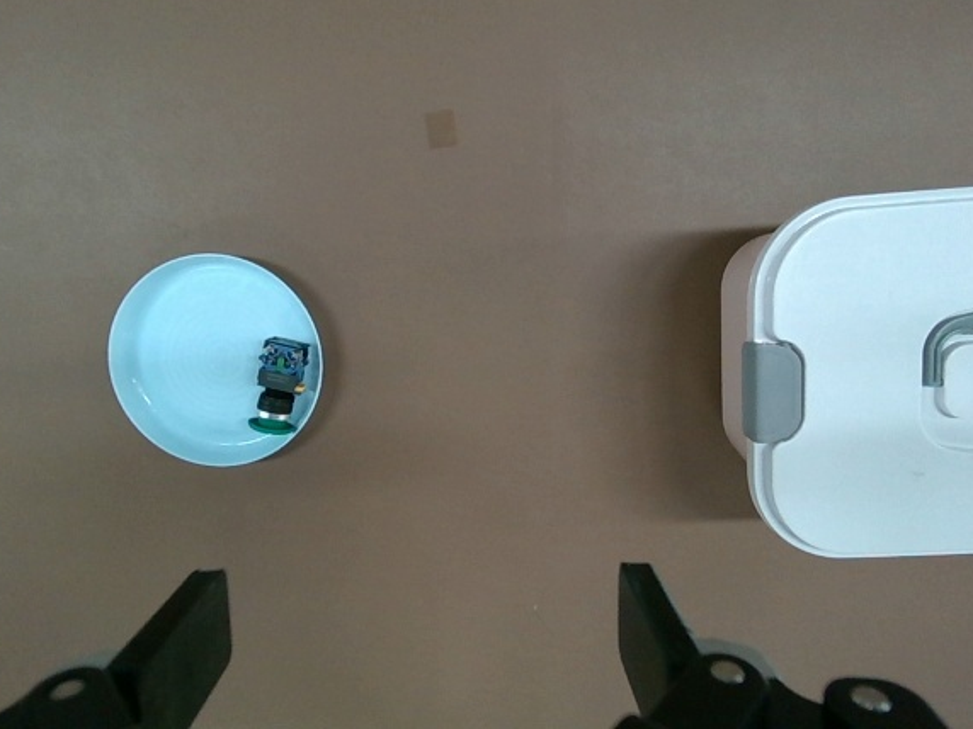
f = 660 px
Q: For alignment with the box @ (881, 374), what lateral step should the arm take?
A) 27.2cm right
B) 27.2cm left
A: A)
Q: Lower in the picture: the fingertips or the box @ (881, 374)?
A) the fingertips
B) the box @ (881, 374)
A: A)
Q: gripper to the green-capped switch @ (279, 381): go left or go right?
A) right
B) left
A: B)
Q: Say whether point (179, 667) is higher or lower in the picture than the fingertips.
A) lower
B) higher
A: A)
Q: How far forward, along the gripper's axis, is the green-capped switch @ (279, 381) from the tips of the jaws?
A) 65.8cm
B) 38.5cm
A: B)
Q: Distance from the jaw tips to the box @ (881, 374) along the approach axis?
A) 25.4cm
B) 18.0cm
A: A)
